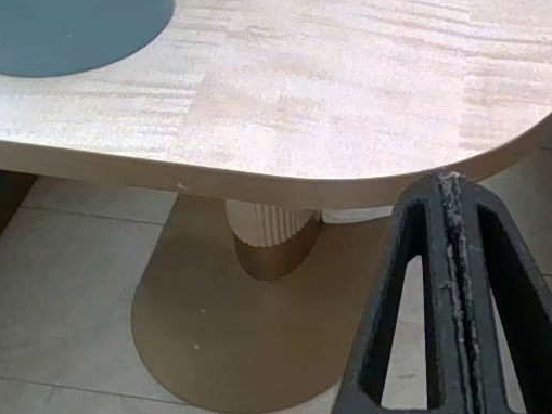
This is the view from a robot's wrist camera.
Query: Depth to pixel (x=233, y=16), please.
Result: Around 39.2 cm.
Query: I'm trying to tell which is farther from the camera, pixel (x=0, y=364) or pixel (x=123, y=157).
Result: Pixel (x=0, y=364).
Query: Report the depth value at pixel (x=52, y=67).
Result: Around 35.9 cm.
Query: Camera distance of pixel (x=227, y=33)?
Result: Around 38.2 cm.
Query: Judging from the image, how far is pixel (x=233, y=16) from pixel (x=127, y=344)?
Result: Around 74.9 cm.
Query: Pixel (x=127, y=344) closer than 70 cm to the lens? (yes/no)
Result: No.
